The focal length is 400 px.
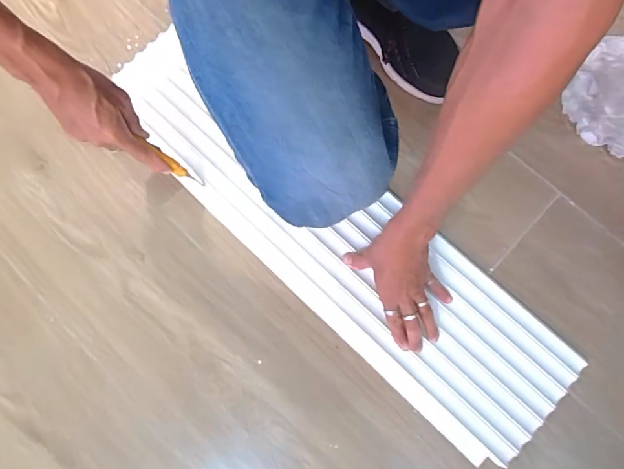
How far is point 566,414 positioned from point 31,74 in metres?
0.73

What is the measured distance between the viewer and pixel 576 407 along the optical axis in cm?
49.4

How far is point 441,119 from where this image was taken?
0.31 metres

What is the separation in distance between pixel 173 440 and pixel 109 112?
0.41 meters

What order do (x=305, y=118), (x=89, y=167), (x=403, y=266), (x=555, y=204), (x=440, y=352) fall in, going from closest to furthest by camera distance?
(x=305, y=118)
(x=403, y=266)
(x=440, y=352)
(x=555, y=204)
(x=89, y=167)

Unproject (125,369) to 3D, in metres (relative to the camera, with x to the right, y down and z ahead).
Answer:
(-0.251, 0.182, 0.555)

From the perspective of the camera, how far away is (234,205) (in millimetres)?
581

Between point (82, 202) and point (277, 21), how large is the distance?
472 millimetres

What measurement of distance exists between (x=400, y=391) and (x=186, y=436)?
0.28 meters

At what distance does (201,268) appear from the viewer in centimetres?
57.8

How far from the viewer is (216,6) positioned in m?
0.29

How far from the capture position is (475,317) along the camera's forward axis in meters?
0.52

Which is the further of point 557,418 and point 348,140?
point 557,418

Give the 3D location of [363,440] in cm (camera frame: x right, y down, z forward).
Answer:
(6.6, 26.4, 50.8)

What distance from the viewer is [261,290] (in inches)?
22.13

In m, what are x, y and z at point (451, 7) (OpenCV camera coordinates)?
(0.162, -0.264, 0.448)

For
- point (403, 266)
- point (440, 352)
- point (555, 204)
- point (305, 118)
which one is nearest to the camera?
point (305, 118)

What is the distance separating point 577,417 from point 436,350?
0.644 ft

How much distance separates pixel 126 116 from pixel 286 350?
35.8 cm

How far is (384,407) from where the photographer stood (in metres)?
0.51

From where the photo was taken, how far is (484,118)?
0.27m

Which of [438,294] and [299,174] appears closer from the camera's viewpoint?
[299,174]
